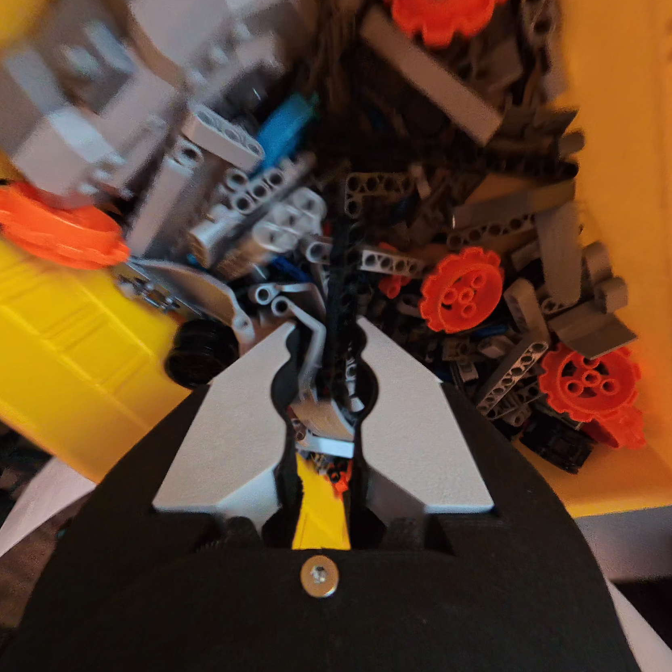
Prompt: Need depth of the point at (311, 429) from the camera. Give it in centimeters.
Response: 17 centimeters

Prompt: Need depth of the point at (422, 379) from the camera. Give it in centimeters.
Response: 10 centimeters

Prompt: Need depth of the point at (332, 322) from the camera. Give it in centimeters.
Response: 13 centimeters

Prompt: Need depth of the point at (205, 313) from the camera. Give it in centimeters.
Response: 15 centimeters

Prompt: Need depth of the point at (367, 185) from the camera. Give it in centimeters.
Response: 12 centimeters

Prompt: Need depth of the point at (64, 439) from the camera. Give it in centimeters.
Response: 11 centimeters

